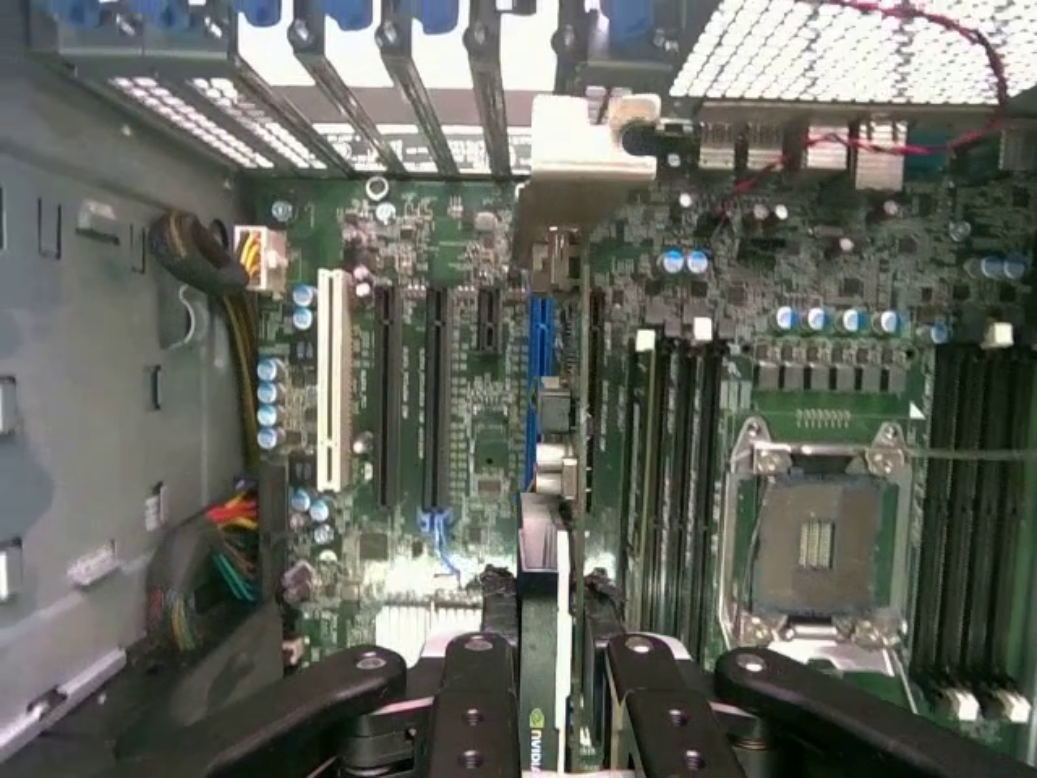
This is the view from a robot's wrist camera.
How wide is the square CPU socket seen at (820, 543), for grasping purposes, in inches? 1.9in
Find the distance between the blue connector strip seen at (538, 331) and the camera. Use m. 0.247m
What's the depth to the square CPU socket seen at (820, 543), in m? 0.262m
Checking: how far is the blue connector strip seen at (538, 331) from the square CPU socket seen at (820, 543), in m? 0.146m
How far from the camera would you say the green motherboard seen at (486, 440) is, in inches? 10.3in
